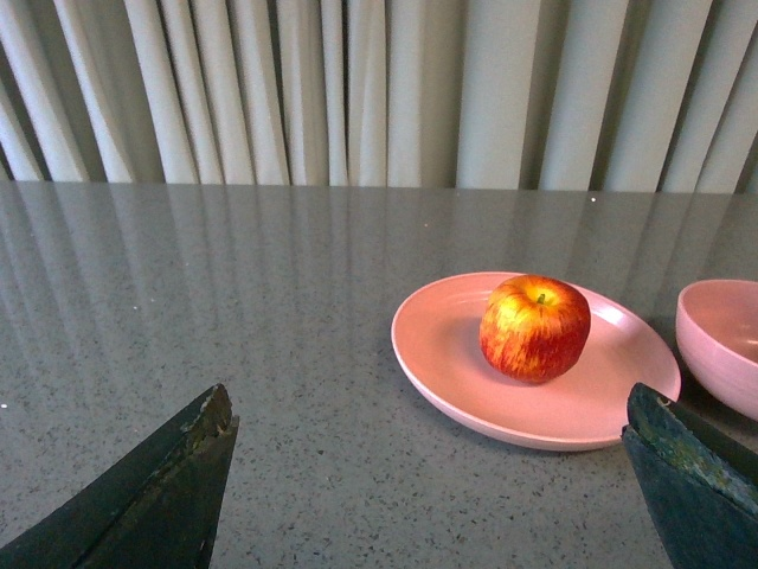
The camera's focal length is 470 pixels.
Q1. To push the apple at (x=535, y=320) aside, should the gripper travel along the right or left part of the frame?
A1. right

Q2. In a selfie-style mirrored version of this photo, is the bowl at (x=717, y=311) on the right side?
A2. no

